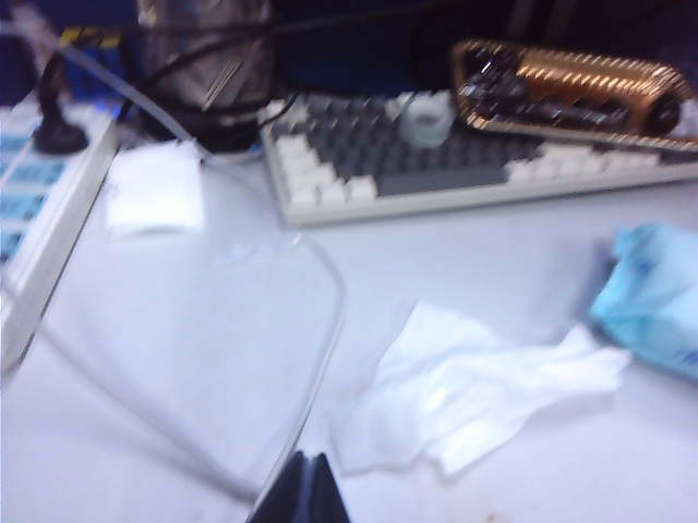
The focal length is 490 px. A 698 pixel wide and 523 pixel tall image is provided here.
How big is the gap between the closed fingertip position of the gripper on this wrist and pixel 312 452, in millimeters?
176

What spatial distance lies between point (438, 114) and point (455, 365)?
261mm

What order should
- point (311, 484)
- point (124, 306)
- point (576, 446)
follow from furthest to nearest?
point (124, 306) → point (576, 446) → point (311, 484)

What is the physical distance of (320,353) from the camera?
30.7 cm

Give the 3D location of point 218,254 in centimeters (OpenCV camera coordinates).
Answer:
(-10.3, -0.6, 36.7)

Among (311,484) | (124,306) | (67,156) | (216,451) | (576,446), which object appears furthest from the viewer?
(67,156)

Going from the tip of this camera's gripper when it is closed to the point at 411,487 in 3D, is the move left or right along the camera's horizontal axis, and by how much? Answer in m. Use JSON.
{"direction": "right", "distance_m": 0.036}

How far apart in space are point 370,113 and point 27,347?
12.80 inches

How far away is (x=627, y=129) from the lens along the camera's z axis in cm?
44.7

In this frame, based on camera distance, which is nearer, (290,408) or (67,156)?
(290,408)

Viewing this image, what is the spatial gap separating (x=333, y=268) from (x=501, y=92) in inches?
9.03

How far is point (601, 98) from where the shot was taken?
474 mm

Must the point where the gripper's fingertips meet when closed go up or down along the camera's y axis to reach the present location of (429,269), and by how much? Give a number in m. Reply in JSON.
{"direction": "up", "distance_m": 0.033}

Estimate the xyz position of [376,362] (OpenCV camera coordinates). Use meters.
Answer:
(0.011, 0.062, 0.306)

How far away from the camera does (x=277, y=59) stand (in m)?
0.476

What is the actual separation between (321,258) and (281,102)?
0.170 meters

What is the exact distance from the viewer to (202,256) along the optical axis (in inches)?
14.30

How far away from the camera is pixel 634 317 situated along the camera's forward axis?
30.8cm

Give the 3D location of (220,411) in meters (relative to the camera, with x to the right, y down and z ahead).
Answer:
(-0.075, 0.081, 0.272)

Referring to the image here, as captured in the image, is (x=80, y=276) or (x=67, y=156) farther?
(x=67, y=156)

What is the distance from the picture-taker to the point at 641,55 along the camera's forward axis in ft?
1.876

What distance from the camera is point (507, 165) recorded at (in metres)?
0.429

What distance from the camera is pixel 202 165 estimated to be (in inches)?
17.86

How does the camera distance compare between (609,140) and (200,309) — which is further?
(609,140)

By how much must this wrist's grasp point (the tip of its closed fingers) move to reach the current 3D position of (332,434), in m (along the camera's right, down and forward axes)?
(-0.005, 0.055, 0.173)

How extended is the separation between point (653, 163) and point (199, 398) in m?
0.437

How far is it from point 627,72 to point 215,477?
0.527m
